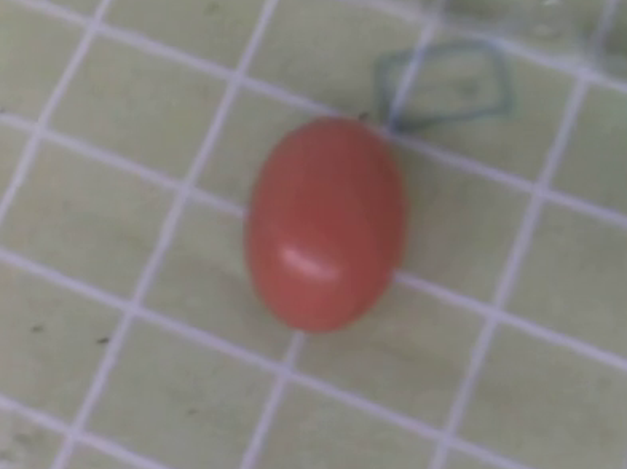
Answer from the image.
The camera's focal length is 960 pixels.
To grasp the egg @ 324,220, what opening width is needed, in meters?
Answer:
It's about 0.041 m across.
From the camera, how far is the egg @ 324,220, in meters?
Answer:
It's 0.240 m away.
